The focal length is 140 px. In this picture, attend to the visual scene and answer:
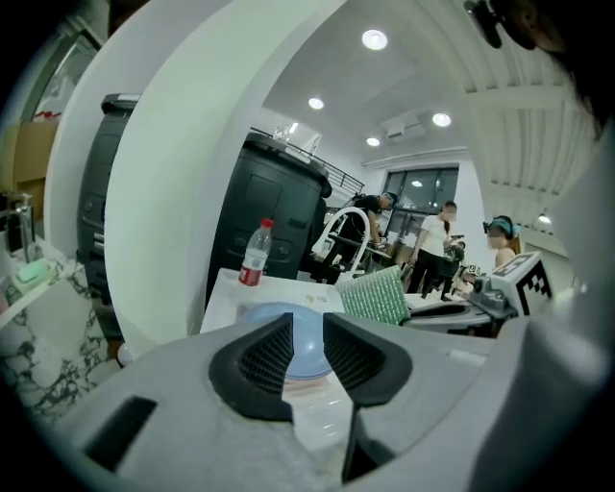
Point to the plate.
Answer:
(255, 316)

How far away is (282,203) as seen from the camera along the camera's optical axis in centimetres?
68.5

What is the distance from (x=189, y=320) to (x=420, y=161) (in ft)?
21.720

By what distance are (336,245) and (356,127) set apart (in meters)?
5.753

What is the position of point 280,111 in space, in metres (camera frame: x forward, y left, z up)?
(4.319, 1.022, 4.958)

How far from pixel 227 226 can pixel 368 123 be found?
5.910m

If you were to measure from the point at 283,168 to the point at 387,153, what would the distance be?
6682 millimetres

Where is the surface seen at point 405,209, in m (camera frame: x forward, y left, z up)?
(4.899, -3.796, 1.287)

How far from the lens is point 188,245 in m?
0.219

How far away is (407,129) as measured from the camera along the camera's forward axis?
3.434m

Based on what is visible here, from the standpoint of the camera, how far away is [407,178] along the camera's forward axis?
16.170ft

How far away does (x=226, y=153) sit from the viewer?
265 millimetres

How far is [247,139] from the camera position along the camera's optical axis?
0.497 m

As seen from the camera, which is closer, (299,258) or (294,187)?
(294,187)

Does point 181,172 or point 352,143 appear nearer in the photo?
point 181,172

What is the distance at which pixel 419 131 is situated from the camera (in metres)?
3.233

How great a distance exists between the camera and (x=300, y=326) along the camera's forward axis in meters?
0.368

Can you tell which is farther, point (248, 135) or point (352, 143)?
point (352, 143)
